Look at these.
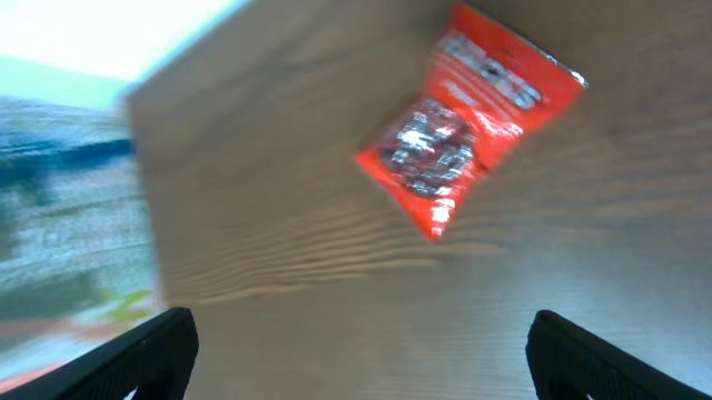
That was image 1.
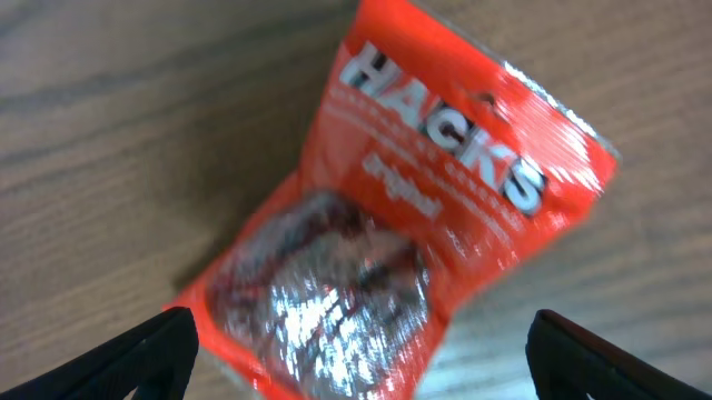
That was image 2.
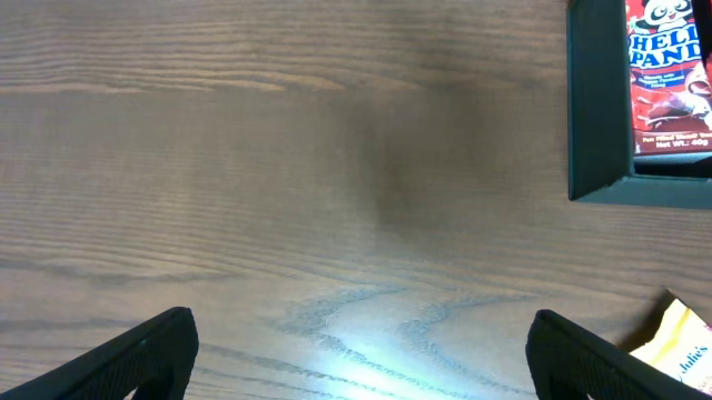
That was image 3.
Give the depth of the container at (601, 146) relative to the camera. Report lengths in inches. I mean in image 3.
10.1 in.
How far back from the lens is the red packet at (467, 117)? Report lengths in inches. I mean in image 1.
10.9 in.
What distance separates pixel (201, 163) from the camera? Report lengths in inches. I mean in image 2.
6.6 in.
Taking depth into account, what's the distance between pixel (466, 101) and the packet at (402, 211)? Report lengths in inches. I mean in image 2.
1.7 in.
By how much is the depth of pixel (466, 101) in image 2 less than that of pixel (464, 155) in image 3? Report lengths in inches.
7.7 in.
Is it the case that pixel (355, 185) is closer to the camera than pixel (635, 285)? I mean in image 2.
Yes.
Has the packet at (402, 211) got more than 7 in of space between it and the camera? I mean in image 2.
No.
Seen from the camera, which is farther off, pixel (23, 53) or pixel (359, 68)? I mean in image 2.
Pixel (23, 53).
